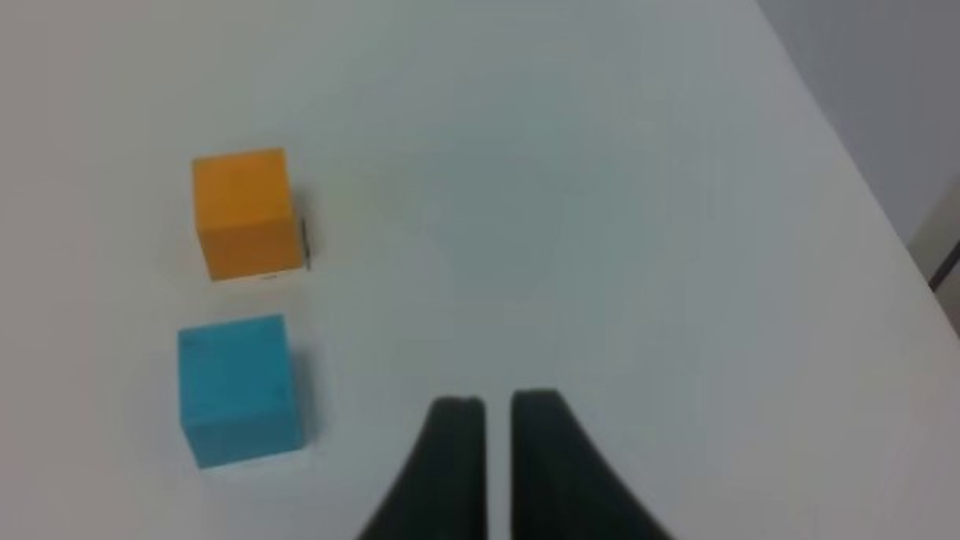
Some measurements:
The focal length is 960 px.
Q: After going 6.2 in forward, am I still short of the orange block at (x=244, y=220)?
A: Yes
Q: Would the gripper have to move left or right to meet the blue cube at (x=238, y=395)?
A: Left
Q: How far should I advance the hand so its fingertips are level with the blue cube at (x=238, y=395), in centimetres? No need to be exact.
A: 21 cm
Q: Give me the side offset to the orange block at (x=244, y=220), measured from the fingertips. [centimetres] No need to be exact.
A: Left 8 cm
